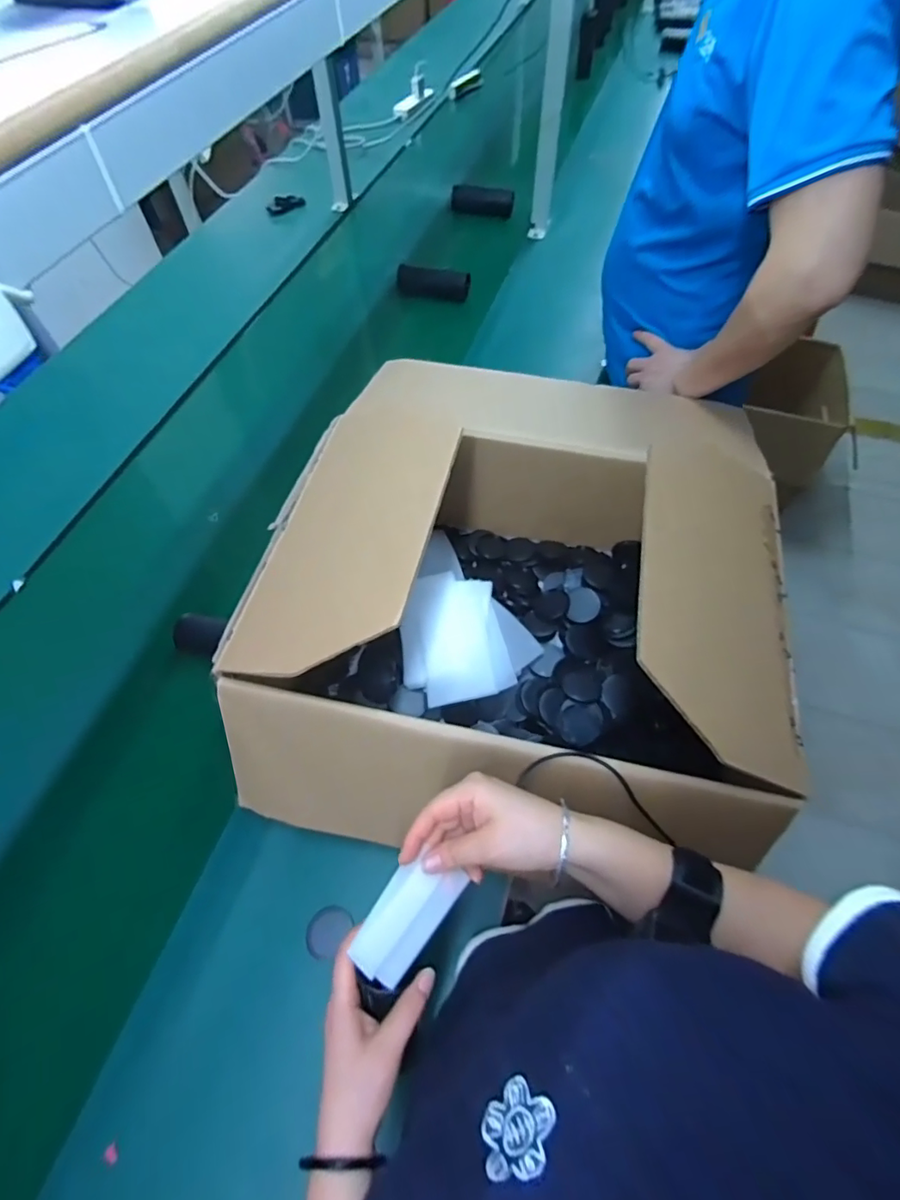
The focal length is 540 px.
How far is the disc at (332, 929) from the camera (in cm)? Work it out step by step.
Endpoints: (342, 907), (311, 955)
Physical size: about 6.4 cm
Size in pixels = sqrt((342 - 311)^2 + (955 - 907)^2) = 57 px
Depth = focal length * physical size / size in pixels = 540 * 6.4 / 57 = 60.6 cm
